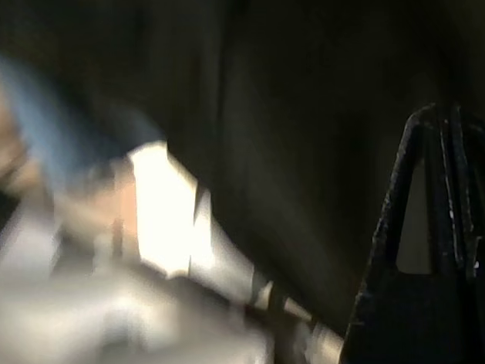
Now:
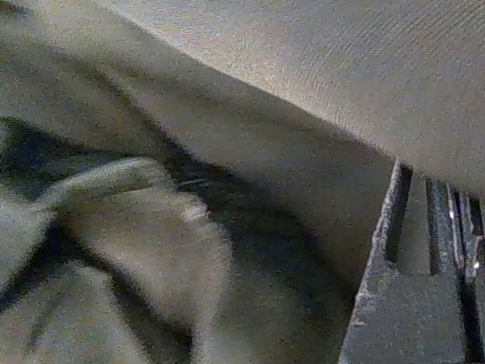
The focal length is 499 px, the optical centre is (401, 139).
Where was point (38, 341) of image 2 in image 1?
out of view
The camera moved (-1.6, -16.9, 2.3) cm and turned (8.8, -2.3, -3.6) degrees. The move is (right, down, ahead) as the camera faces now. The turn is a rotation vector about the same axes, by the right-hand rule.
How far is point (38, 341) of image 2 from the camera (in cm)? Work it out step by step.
Match in image 1: out of view, so can't triangulate
Depth ≈ 23.9 cm
